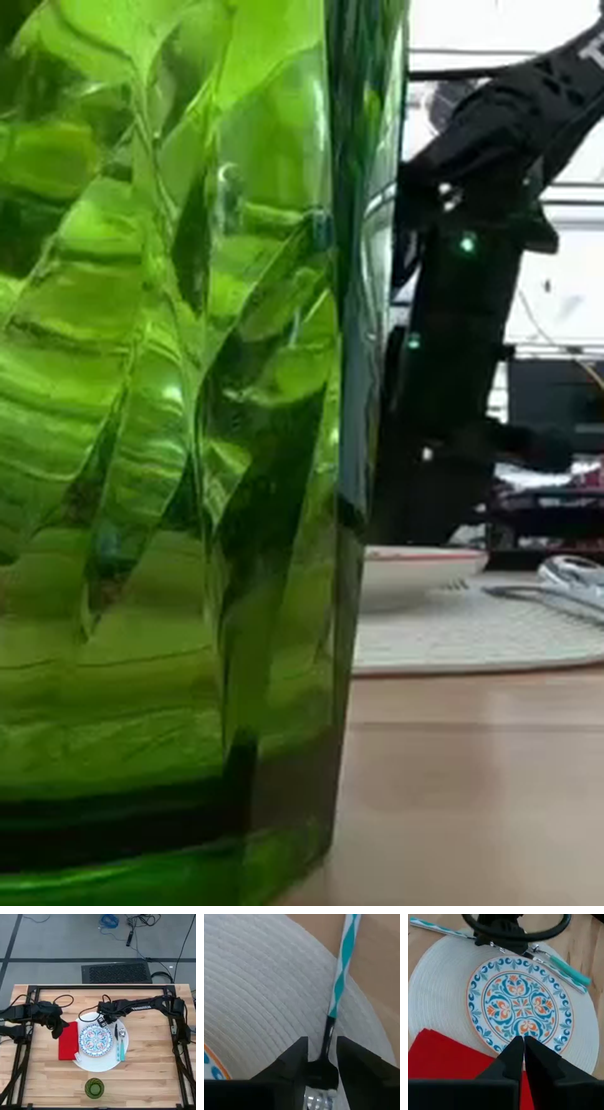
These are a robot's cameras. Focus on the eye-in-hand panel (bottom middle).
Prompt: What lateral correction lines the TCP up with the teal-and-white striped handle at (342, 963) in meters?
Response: 0.013 metres to the right

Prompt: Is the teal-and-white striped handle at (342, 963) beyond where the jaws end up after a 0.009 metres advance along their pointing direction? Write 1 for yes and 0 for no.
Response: 1

